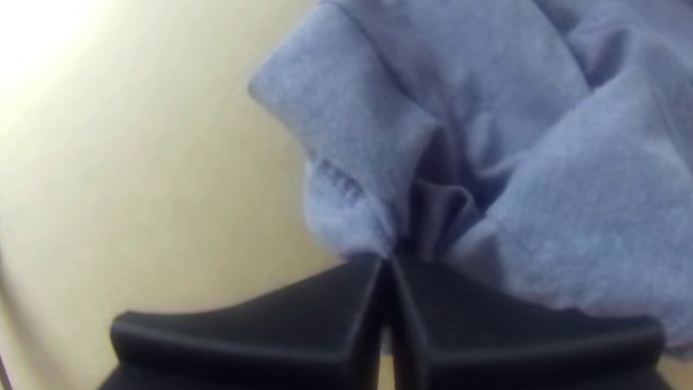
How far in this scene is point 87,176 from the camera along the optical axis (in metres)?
0.180

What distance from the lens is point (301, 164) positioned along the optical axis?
16.8 cm

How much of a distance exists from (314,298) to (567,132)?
87 mm

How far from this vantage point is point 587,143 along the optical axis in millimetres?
97

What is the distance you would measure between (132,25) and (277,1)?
8.9 cm

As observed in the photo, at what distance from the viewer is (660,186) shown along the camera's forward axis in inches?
3.37

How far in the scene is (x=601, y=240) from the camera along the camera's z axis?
0.092m

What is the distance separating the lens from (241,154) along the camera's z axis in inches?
6.73

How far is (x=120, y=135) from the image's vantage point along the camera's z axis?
17.9 centimetres

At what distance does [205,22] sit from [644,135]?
0.197m

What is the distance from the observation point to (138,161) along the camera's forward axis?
17.7 centimetres

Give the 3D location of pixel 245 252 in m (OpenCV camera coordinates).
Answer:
(-0.044, 0.026, 0.168)

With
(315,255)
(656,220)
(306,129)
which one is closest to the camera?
(656,220)

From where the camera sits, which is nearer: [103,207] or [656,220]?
[656,220]

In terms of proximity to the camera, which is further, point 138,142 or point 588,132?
point 138,142

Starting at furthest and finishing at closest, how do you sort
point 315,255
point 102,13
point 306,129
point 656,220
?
point 102,13 → point 315,255 → point 306,129 → point 656,220

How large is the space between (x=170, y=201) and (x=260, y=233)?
0.159ft

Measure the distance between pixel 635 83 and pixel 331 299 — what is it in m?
0.110

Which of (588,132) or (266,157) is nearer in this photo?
(588,132)

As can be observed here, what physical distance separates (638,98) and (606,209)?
0.124ft

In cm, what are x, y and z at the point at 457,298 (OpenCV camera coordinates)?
(1.8, 1.8, 6.3)

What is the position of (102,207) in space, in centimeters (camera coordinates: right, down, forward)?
(-12.8, 0.9, 17.8)

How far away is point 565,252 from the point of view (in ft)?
0.316
